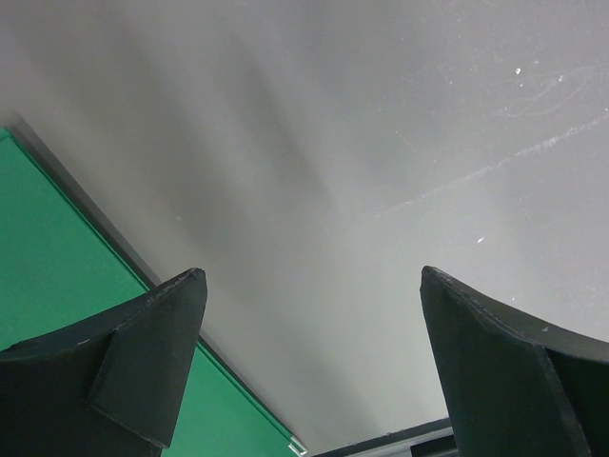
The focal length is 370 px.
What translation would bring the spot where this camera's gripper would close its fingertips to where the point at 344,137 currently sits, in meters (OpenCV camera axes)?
(0.018, -0.068, 0.048)

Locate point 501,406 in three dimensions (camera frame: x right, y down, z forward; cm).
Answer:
(4.4, 4.1, 8.4)

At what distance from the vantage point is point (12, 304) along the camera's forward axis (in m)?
0.224

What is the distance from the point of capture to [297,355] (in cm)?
26.8

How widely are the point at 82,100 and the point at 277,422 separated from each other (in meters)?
0.259

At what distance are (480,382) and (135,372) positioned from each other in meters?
0.088

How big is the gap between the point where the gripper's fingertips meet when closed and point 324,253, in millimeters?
80

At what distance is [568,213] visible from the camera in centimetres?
21.1

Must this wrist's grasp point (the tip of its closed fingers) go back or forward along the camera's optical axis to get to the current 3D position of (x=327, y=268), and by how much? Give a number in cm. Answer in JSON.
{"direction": "forward", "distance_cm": 8.5}

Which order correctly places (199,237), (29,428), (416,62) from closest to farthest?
(29,428), (416,62), (199,237)

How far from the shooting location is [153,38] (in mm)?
179

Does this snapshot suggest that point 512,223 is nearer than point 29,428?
No

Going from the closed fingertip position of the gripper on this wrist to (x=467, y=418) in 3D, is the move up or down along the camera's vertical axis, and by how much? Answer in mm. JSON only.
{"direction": "down", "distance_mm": 34}

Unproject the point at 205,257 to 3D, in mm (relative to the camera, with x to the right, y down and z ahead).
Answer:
(-66, 18, 234)

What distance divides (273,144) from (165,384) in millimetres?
131

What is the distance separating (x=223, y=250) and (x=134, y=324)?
0.140m

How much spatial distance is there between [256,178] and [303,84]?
5.7cm

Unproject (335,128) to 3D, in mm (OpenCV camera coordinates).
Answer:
(14, -53, 195)

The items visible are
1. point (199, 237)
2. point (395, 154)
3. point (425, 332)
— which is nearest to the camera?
point (395, 154)

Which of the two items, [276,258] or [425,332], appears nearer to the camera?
[276,258]

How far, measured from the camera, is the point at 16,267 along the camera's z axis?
0.216 meters

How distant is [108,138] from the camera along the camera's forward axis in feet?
0.663

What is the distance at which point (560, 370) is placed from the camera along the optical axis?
6.4 centimetres

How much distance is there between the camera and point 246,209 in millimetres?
218

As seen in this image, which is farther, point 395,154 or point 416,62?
point 395,154

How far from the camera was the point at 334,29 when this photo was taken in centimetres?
17.4

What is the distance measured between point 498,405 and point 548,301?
0.188 meters
